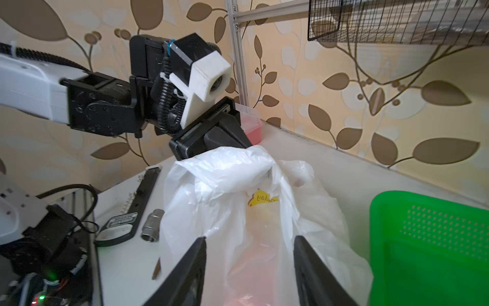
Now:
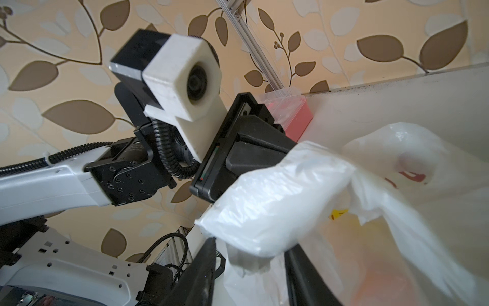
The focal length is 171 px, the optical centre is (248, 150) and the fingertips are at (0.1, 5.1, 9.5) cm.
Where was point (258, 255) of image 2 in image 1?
[214, 189]
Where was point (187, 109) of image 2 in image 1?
[206, 95]
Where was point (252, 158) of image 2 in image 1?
[223, 141]
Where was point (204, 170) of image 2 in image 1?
[186, 134]
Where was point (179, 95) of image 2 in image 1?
[208, 86]
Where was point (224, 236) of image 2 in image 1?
[198, 174]
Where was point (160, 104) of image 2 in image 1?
[188, 82]
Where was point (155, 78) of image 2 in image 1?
[200, 70]
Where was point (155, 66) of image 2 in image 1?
[202, 63]
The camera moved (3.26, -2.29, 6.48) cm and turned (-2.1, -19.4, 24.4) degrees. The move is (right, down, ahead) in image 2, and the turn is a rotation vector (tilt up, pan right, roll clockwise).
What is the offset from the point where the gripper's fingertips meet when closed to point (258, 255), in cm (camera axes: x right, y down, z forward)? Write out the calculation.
Match in image 1: (214, 189)
Lens distortion: small
Corrected for the turn = (214, 189) rotated by (2.1, 19.4, -24.4) degrees = (289, 181)
Parallax in y = 181 - 255 = -74 px
Pixels from centre = 181 - 150 = 31 px
Depth = (focal length * move down - pixels from centre * move ahead) / parallax = (171 * (-2.29) - 31 * 6.48) / (-74) = (-391.59 - 200.88) / (-74) = -592.47 / (-74) = 8.0 cm
Right of the camera ≈ 0.5 cm
Down from the camera ≈ 4.6 cm
Offset = (right, down, depth) - fingertips = (0.5, 4.6, 8.0) - (0.1, 5.1, 9.5) = (0.4, -0.5, -1.5) cm
Would closing now pinch that exact spot? maybe
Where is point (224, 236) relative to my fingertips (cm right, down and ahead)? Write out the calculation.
Match in image 1: (198, 174)
Lens distortion: small
Corrected for the turn = (198, 174) rotated by (2.1, 19.4, -24.4) degrees = (268, 173)
Parallax in y = 173 - 236 = -63 px
Pixels from centre = 173 - 150 = 23 px
Depth = (focal length * move down - pixels from centre * move ahead) / parallax = (171 * (-2.29) - 23 * 6.48) / (-63) = (-391.59 - 149.04) / (-63) = -540.63 / (-63) = 8.6 cm
Right of the camera ≈ -1.2 cm
Down from the camera ≈ 4.0 cm
Offset = (right, down, depth) - fingertips = (-1.2, 4.0, 8.6) - (0.1, 5.1, 9.5) = (-1.3, -1.1, -0.9) cm
Would closing now pinch that exact spot? maybe
